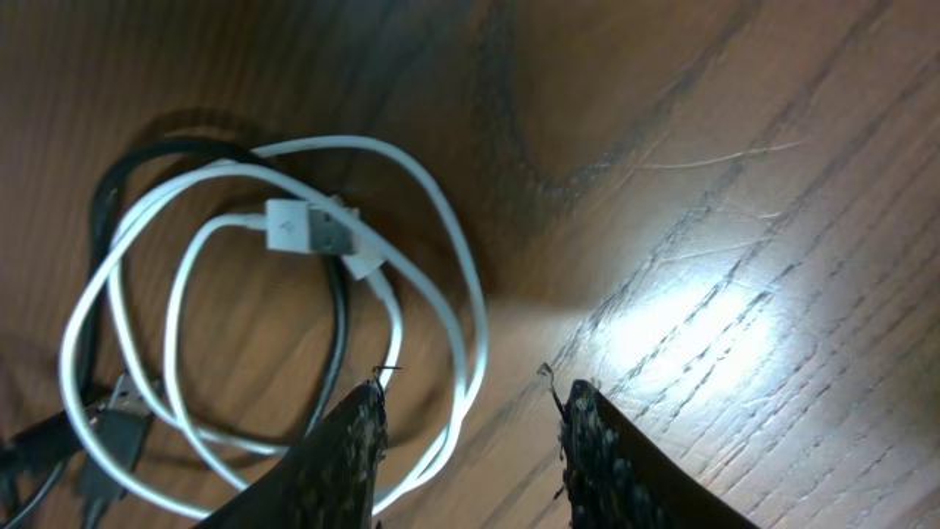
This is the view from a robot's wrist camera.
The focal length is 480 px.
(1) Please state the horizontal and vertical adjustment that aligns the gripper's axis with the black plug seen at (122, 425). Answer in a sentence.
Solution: Shift 119 mm left and 48 mm down.
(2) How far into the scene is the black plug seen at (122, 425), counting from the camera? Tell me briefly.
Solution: Looks like 164 mm.
